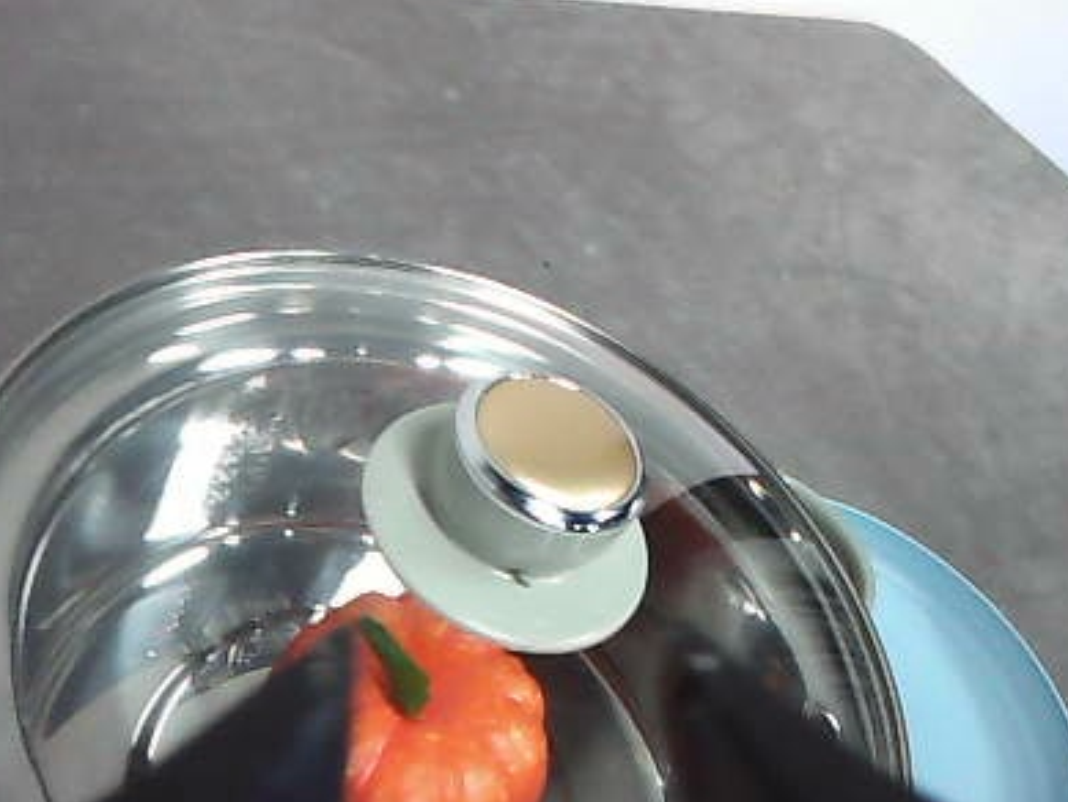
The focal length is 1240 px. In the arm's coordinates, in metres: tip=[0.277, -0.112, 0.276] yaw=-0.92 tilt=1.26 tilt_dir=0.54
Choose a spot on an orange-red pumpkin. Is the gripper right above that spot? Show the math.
Orange-red pumpkin: pixel (437, 756)
Going straight down, the gripper lands: below the image
Offset right in the image ≈ 0.034 m
Offset up in the image ≈ 0.102 m
Image right, in the arm's axes = (cos(yaw), sin(yaw)) = (cos(-0.92), sin(-0.92)) = (0.606, -0.796)
Image up, in the arm's axes = (-sin(yaw), cos(yaw)) = (0.796, 0.606)
Move = offset right × image right + offset up × image up = 0.034 × (0.606, -0.796) + 0.102 × (0.796, 0.606) = (0.102, 0.035) m
Target = tip + move = (0.277, -0.112) + (0.102, 0.035) = (0.379, -0.077) m
Distance to move = √(0.102² + 0.035²) = 0.108 m
Lined up (within 0.02 m)? 0.108 ≥ 0.02, so no
